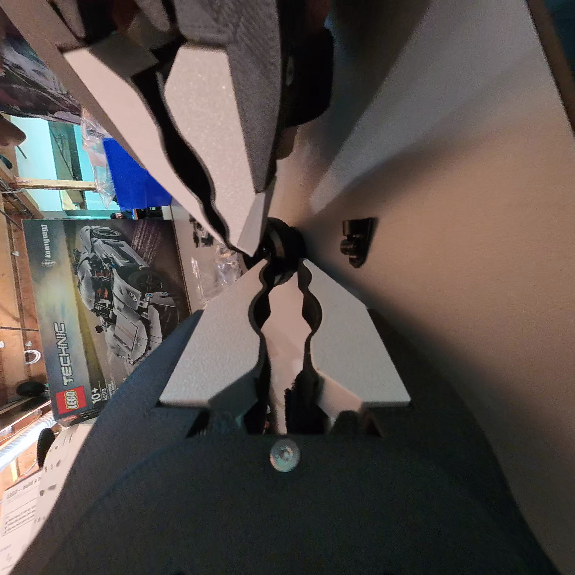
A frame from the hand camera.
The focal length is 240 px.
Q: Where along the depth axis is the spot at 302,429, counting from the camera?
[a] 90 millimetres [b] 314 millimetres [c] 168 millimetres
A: [c]
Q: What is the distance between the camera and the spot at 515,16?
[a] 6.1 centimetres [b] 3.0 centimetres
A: [a]
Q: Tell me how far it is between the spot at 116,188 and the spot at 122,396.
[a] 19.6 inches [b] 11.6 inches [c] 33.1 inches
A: [a]
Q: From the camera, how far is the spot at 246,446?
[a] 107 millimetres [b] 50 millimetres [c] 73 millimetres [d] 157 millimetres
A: [b]
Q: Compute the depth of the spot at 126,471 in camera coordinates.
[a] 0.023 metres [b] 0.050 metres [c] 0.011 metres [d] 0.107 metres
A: [b]
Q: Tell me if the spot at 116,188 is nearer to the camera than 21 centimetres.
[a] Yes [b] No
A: [b]
